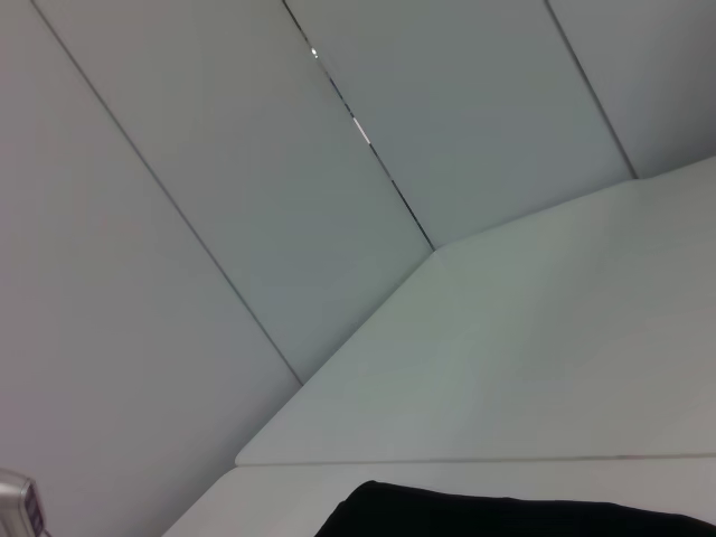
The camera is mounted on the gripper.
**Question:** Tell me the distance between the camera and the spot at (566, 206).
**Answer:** 42 in

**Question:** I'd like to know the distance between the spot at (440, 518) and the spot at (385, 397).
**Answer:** 11 in

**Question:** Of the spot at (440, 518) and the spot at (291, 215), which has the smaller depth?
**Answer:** The spot at (440, 518)

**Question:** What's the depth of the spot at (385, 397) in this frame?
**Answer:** 32 in

